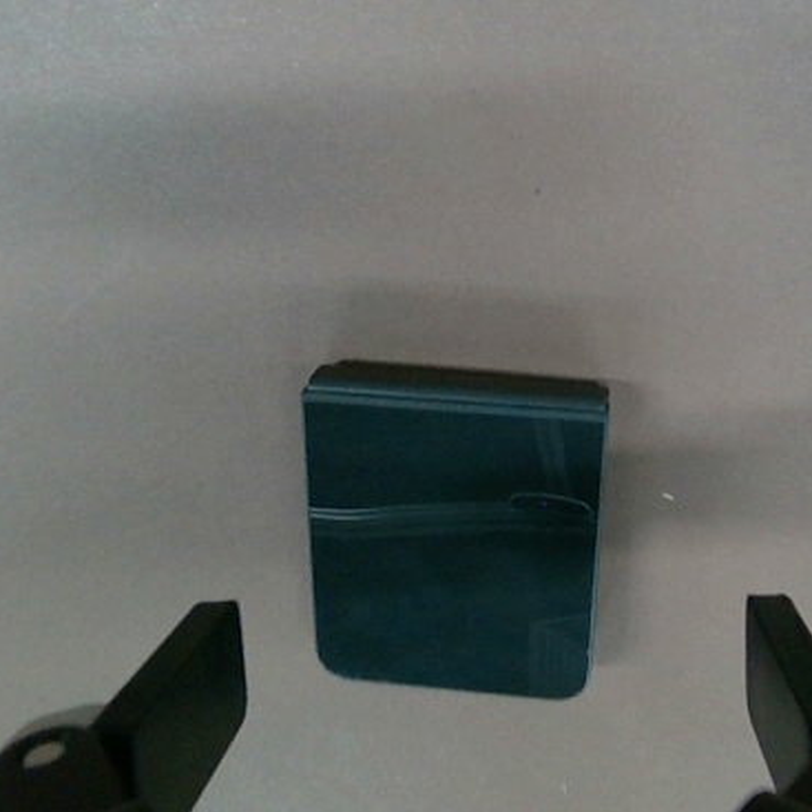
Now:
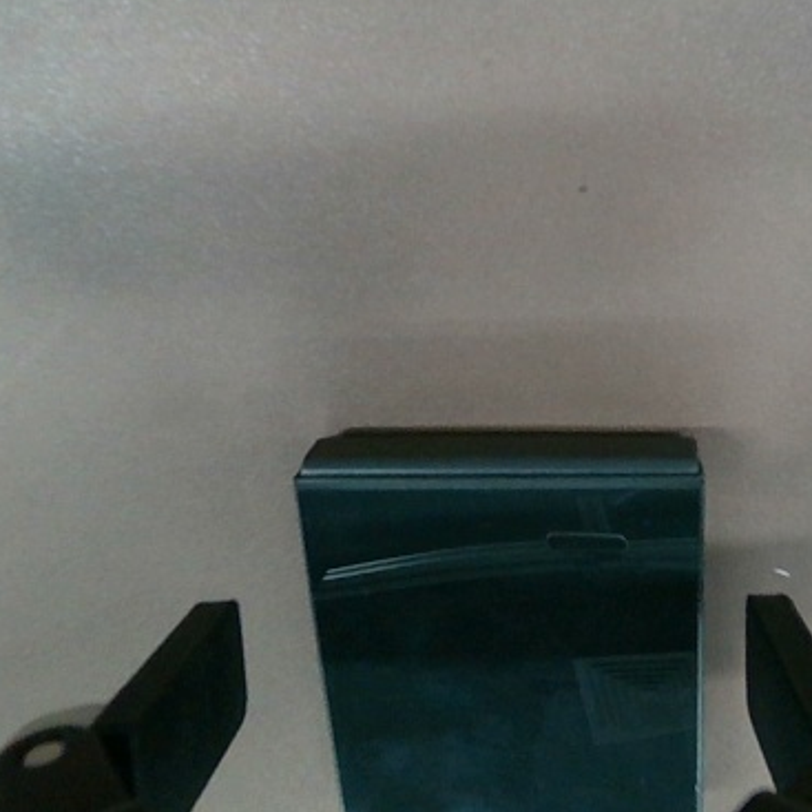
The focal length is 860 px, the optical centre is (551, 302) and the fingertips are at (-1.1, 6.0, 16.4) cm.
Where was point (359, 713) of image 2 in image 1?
[336, 578]
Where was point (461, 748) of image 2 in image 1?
[411, 610]
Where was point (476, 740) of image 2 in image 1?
[423, 603]
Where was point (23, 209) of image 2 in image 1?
[103, 162]
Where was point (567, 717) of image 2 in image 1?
[494, 591]
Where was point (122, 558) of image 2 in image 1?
[157, 448]
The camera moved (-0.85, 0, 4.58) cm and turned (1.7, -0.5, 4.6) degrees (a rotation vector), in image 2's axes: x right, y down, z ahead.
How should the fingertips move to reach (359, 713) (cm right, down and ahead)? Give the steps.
In image 1: (336, 578)
Lens distortion: small
Without the rotation = (336, 578) rotated by (-1.7, 0.5, -4.6) degrees = (366, 622)
Shift in y = 622 - 713 = -91 px
Pixels from centre = 622 - 302 = 320 px
Depth = (focal length * move down - pixels from centre * move ahead) / shift = (860 * 0 - 320 * 4.58) / (-91) = (0 - 1465.6) / (-91) = -1465.6 / (-91) = 16.1 cm
Right of the camera = (x - centre x) * depth / focal length = (359 - 551) * 16.1 / 860 = -3.6 cm
Down from the camera = (y - centre y) * depth / focal length = (713 - 302) * 16.1 / 860 = 7.7 cm
From the fingertips = (right, down, depth) - fingertips = (-3.6, 7.7, 16.1) - (-1.1, 6.0, 16.4) = (-2.5, 1.7, -0.3) cm
Between the fingers? maybe
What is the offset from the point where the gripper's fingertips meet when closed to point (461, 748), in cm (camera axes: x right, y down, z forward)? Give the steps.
In image 1: (411, 610)
Lens distortion: small
Without the rotation = (411, 610) rotated by (-1.7, 0.5, -4.6) degrees = (444, 649)
Shift in y = 649 - 748 = -99 px
Pixels from centre = 649 - 302 = 347 px
Depth = (focal length * move down - pixels from centre * move ahead) / shift = (860 * 0 - 347 * 4.58) / (-99) = (0 - 1589.26) / (-99) = -1589.26 / (-99) = 16.1 cm
Right of the camera ~ -1.7 cm
Down from the camera ~ 8.5 cm
From the fingertips = (right, down, depth) - fingertips = (-1.7, 8.5, 16.1) - (-1.1, 6.0, 16.4) = (-0.6, 2.5, -0.3) cm
Between the fingers? no
